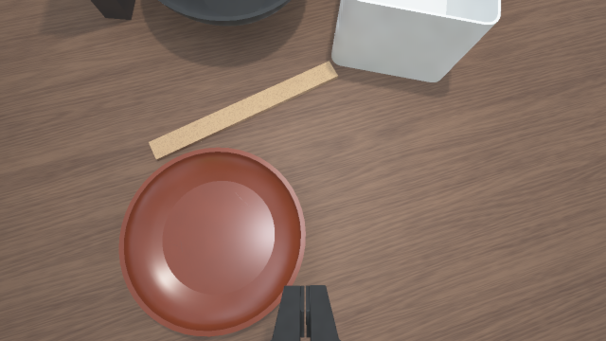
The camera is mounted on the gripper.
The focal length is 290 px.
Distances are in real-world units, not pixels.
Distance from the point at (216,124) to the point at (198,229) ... 9.4 centimetres
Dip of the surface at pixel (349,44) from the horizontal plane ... 90 deg
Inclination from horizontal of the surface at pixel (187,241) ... 0 deg
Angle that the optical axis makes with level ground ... 77 deg
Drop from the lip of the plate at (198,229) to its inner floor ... 1.7 centimetres
